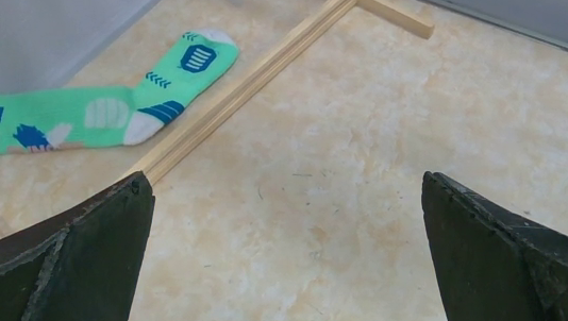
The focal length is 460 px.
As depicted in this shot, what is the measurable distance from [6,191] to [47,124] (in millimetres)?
94

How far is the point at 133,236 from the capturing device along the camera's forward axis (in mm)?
133

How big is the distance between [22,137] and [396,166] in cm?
47.6

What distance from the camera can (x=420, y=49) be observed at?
0.667m

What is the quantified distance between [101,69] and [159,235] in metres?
0.290

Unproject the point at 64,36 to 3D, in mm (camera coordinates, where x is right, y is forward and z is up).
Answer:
(-322, 659, 182)

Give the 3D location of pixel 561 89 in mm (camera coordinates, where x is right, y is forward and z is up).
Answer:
(380, 618, 97)

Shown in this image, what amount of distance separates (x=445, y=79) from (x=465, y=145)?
110mm

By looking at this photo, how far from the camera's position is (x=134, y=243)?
0.440 ft

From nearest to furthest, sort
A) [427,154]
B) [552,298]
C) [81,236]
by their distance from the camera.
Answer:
[552,298], [81,236], [427,154]

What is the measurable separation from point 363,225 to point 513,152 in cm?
21.6

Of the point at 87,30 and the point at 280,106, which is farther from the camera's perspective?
the point at 87,30

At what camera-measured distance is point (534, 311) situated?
0.274ft

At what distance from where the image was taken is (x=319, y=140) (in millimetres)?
590

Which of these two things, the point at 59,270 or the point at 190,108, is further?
the point at 190,108

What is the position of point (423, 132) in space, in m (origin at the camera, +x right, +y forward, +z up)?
(0.180, 0.591, 0.037)

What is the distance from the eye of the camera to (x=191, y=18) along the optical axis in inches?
28.35

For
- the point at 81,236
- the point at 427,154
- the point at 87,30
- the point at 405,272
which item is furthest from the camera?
the point at 87,30

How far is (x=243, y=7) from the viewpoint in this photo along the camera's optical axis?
73.0cm

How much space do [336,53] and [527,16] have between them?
12.94 inches

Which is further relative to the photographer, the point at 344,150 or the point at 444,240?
the point at 344,150

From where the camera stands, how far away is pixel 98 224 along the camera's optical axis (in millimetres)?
109

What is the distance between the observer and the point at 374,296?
0.487 meters
